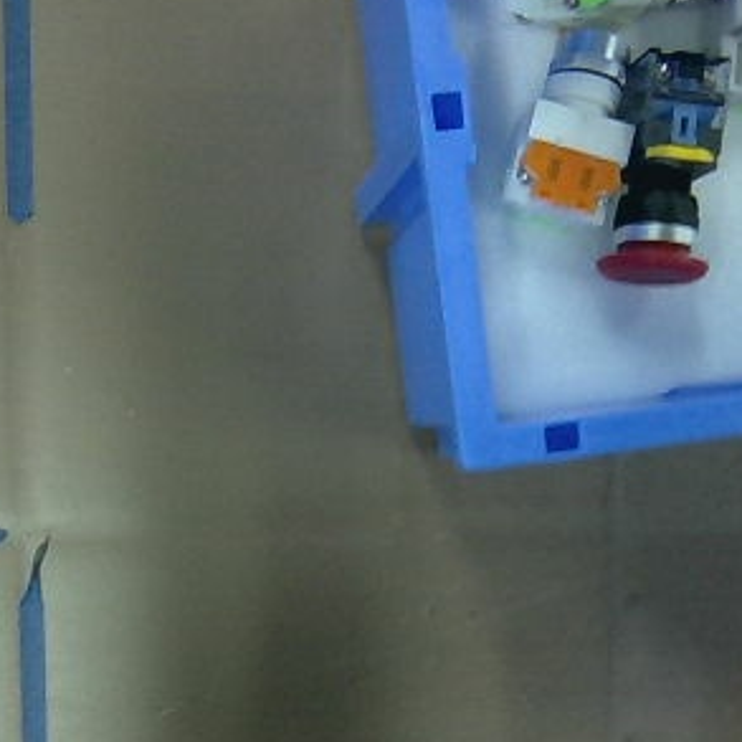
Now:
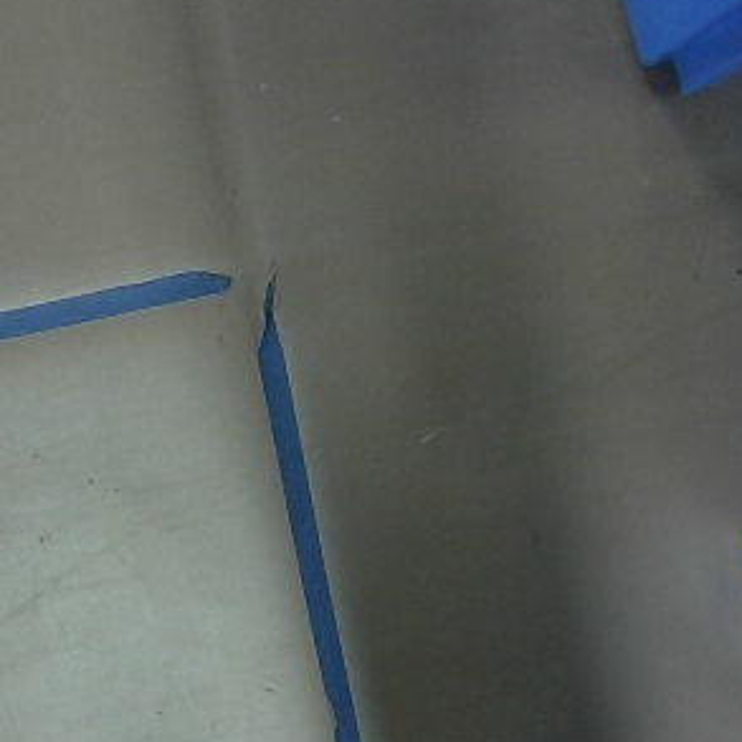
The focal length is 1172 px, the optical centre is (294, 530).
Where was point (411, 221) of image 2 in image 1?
[184, 514]
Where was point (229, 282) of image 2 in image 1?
[3, 536]
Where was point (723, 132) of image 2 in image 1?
[474, 490]
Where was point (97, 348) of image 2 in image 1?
out of view
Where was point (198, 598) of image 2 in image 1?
out of view
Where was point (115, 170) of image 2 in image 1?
out of view
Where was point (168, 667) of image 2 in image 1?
out of view
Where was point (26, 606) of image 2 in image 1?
out of view
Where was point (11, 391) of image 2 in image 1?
out of view
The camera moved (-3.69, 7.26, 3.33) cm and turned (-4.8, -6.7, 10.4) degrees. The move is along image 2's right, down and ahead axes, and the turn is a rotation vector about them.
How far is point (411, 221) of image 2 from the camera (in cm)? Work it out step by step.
In image 1: (184, 514)
Lens distortion: small
Corrected for the turn = (184, 514) rotated by (4.8, 6.7, -10.4) degrees = (311, 424)
Parallax in y = 424 - 221 = 203 px
Pixels from centre = 424 - 530 = -106 px
Depth = (focal length * move down - pixels from centre * move ahead) / parallax = (1172 * 7.26 - (-106) * 3.33) / 203 = (8508.72 - (-352.98)) / 203 = 8861.7 / 203 = 43.7 cm
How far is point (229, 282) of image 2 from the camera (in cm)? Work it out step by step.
In image 1: (3, 536)
Lens distortion: small
Corrected for the turn = (3, 536) rotated by (4.8, 6.7, -10.4) degrees = (141, 478)
Parallax in y = 478 - 282 = 196 px
Pixels from centre = 478 - 530 = -52 px
Depth = (focal length * move down - pixels from centre * move ahead) / parallax = (1172 * 7.26 - (-52) * 3.33) / 196 = (8508.72 - (-173.16)) / 196 = 8681.88 / 196 = 44.3 cm
